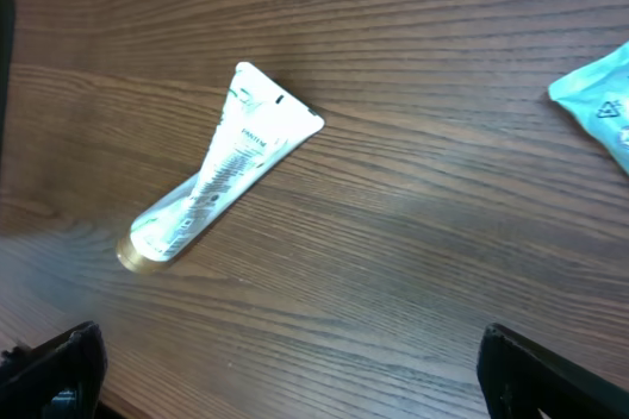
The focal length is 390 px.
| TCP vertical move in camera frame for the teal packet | up |
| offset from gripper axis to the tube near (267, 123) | 0.7 inches left; 0.3 inches up |
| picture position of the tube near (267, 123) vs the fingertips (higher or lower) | higher |
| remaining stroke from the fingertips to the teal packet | 5.3 inches |
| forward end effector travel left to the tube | 8.3 inches |
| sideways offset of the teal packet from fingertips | 6.7 inches right |
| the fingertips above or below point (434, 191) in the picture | below |
